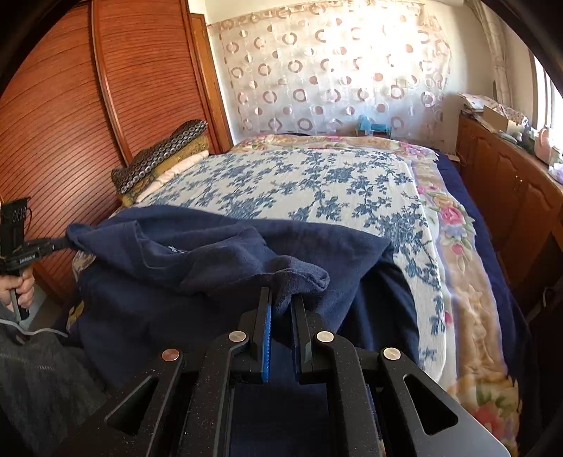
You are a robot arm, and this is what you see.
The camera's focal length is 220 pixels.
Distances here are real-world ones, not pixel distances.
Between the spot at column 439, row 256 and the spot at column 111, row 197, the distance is 128 centimeters.
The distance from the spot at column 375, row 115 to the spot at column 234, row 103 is 148 centimeters.
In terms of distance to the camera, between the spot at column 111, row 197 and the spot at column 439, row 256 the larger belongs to the spot at column 111, row 197.
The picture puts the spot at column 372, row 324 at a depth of 12 centimeters.
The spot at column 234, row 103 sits 202 centimeters from the camera.
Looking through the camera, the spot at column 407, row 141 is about 162 centimeters away.
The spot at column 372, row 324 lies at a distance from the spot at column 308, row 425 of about 7 centimeters.
